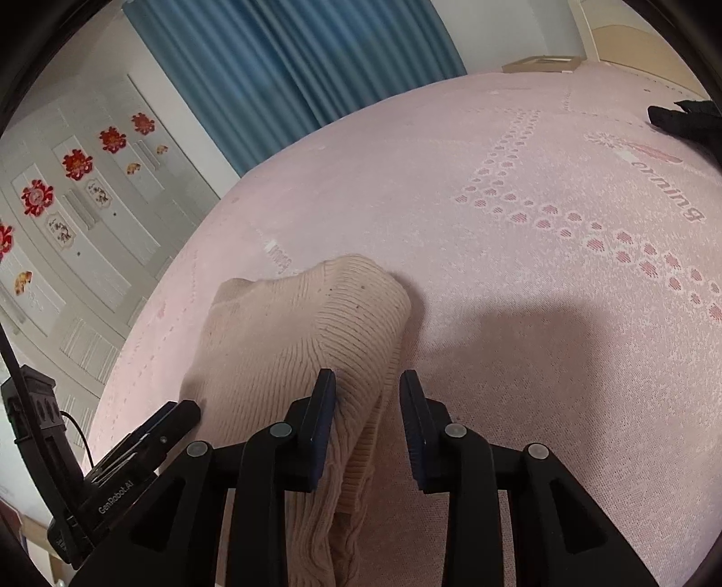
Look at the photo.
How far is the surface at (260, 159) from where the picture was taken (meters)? 1.855 meters or so.
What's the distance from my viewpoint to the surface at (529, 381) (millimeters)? Close to 137 millimeters.
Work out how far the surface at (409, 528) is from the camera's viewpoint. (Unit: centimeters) About 11.2 centimeters.
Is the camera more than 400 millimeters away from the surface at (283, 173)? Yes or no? Yes
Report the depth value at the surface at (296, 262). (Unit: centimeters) Estimated at 34.5 centimeters.
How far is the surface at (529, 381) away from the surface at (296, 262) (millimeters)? It's about 294 millimeters.
